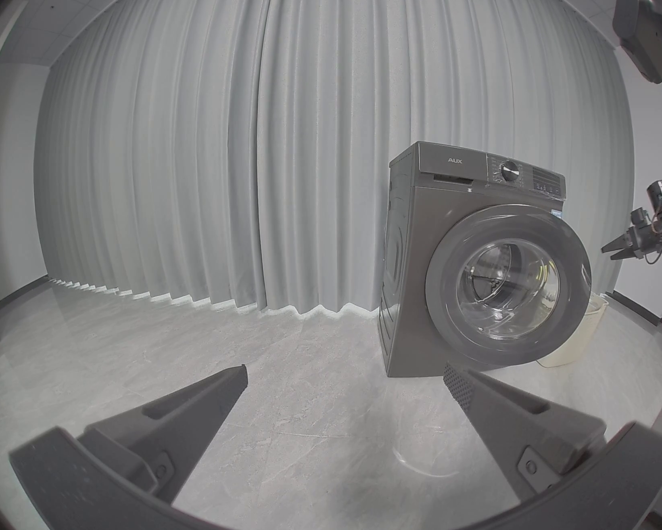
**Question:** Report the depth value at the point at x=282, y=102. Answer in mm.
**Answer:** Estimated at 892 mm.

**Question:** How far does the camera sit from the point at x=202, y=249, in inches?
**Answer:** About 45 in from the camera.

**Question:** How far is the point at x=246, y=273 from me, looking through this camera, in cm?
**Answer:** The camera is 120 cm from the point at x=246, y=273.

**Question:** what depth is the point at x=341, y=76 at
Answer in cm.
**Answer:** Maybe 82 cm.

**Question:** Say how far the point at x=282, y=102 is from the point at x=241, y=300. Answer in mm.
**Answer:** 1139 mm or so.

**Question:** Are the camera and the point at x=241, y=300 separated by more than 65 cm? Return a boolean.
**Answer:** true

